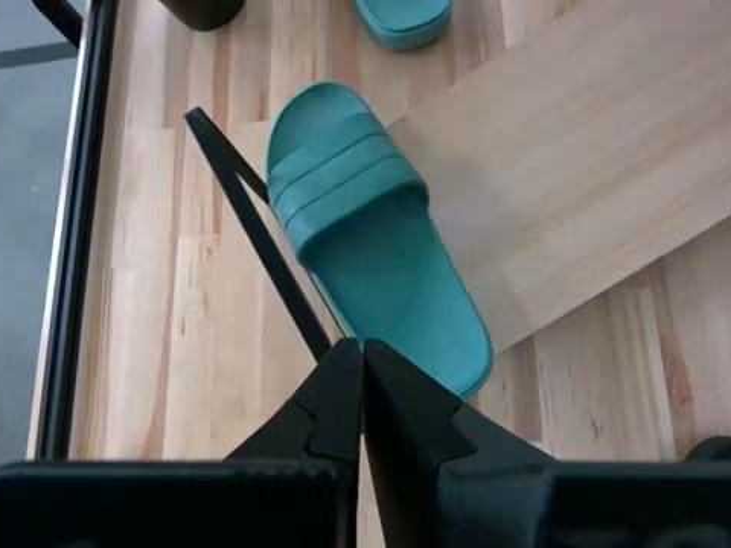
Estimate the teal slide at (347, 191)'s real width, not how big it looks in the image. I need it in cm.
8.7 centimeters
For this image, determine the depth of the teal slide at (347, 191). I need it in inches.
12.8 inches
